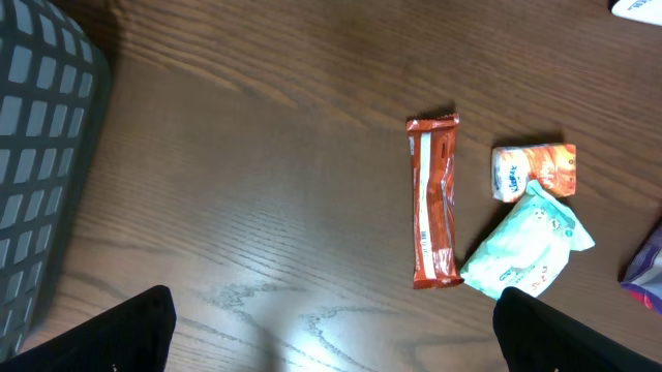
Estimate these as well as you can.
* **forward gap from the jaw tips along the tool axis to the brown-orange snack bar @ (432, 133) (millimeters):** 255
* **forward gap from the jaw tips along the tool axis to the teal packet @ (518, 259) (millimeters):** 192
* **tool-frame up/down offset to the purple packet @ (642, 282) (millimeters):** down by 169
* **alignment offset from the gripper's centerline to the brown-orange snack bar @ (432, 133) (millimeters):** right by 100 and down by 28
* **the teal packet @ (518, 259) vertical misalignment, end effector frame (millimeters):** down by 136
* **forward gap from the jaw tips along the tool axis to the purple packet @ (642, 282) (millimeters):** 197
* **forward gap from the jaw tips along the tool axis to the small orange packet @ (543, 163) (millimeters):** 232
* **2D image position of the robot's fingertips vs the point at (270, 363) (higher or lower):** higher
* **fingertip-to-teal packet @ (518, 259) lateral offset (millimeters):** right by 182
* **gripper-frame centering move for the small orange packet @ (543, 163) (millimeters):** right by 206 and down by 51
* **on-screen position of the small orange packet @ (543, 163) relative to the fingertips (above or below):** above
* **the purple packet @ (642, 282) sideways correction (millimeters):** right by 322
